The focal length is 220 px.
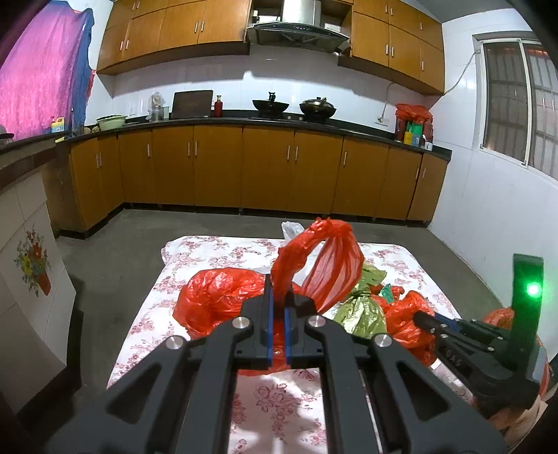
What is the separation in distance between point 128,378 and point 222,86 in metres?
2.225

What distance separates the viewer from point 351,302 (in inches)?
8.52

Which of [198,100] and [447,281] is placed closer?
[447,281]

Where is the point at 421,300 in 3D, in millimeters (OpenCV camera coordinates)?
(167, 84, 199)

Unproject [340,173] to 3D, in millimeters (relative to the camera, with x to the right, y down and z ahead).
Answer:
(488, -434, 1599)

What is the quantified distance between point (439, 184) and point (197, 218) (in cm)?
225.1

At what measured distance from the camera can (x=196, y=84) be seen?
1653mm

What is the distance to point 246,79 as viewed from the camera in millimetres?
1677

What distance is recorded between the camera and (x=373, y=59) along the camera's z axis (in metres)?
1.294

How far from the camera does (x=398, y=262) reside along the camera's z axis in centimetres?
43.1

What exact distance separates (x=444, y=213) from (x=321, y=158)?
136.5cm

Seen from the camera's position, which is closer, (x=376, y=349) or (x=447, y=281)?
(x=376, y=349)

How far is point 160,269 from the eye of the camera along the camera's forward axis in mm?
1065

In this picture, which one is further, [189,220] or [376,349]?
[189,220]

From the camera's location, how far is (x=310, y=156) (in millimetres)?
1536

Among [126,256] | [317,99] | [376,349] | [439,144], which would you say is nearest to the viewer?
[376,349]

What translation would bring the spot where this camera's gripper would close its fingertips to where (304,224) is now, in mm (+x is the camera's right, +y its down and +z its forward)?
(215, -66, 1578)

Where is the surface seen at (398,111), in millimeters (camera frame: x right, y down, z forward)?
(1275, -1235, 1755)

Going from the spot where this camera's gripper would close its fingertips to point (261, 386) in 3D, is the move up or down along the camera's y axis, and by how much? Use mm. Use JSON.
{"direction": "down", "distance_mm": 141}

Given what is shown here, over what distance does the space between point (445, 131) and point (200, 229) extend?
2.473 metres

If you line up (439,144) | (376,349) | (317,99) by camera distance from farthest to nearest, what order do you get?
1. (439,144)
2. (317,99)
3. (376,349)

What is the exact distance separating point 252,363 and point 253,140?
1567 mm

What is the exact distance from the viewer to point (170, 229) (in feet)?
4.741

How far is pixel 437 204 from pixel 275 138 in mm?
1719

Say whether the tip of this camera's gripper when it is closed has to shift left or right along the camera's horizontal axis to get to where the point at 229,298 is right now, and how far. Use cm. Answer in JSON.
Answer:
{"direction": "left", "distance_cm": 3.0}

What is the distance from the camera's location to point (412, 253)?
1.426m

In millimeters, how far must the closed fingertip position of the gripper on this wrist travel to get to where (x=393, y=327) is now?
158
